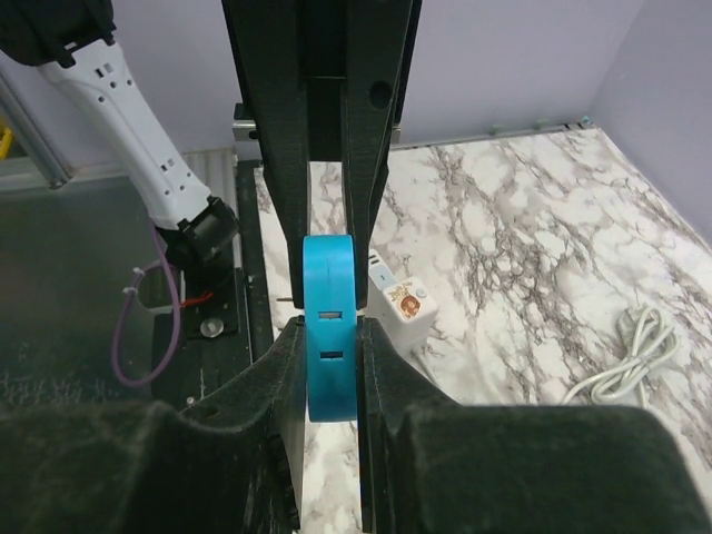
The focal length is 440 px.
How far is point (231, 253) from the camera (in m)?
0.64
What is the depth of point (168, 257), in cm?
54.7
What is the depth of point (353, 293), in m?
0.14
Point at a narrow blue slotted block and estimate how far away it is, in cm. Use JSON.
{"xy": [329, 278], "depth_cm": 13.6}
